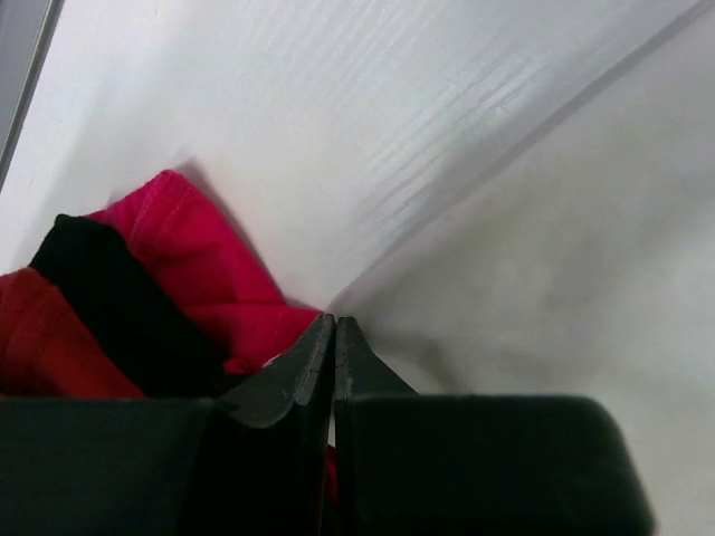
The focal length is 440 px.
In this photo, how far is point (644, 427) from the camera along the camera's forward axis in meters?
0.120

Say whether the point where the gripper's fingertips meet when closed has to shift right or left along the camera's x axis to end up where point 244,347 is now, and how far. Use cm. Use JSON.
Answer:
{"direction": "left", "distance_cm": 3.2}

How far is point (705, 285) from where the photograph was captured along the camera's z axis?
3.99 inches

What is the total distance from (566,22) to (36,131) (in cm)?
20.4

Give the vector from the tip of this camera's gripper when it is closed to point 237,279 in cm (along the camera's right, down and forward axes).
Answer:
(-3.5, -1.5, 0.4)

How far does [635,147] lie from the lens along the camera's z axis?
0.321 ft

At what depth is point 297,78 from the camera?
127 mm

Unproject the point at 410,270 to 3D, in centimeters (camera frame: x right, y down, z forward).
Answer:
(1.7, -0.1, 13.4)

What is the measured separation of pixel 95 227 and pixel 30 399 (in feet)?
0.476

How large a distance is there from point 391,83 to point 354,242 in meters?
0.048

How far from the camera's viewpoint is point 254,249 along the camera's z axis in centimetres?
15.7

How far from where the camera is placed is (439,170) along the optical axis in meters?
0.119

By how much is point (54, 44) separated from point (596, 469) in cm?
21.0

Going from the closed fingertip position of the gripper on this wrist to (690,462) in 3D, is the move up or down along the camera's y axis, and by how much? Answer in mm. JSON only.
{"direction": "down", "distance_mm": 34}

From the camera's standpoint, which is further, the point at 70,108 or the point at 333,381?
the point at 70,108

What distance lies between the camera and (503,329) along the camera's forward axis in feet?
0.418

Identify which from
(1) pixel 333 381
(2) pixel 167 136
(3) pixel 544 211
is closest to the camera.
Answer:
(1) pixel 333 381

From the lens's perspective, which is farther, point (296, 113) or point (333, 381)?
point (296, 113)

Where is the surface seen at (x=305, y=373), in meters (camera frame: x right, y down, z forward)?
(-0.010, 0.021, 0.094)

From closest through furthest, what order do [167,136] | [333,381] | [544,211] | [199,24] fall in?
[333,381]
[544,211]
[199,24]
[167,136]

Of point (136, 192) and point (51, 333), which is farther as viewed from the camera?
point (136, 192)

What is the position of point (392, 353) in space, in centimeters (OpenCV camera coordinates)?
(1.3, 2.6, 14.7)

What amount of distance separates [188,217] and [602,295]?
0.128 metres

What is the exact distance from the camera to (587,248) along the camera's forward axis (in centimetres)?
11.0

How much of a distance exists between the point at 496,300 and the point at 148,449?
0.109 metres

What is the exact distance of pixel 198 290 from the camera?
0.160 meters

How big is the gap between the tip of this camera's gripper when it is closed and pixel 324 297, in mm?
10
